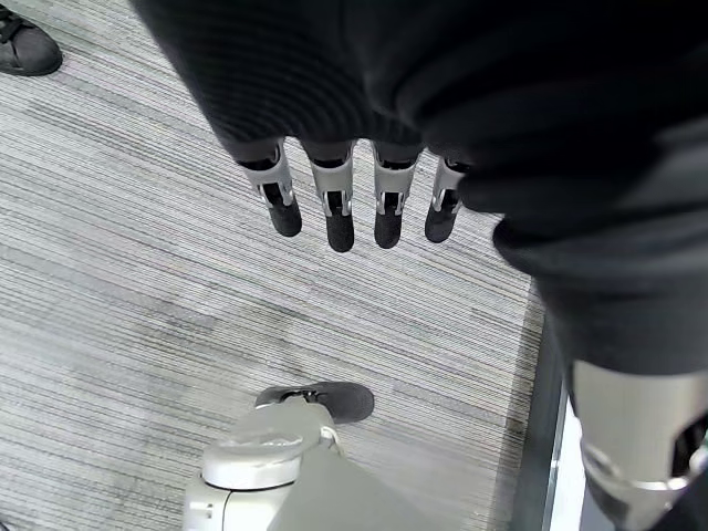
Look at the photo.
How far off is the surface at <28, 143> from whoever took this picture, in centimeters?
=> ~52.0 cm
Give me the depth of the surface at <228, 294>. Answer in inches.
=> ~21.7 in
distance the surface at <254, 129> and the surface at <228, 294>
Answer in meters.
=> ~0.502 m
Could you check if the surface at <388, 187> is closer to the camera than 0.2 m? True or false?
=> true
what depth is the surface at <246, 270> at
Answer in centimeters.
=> ~56.1 cm
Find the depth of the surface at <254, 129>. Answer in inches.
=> ~3.4 in
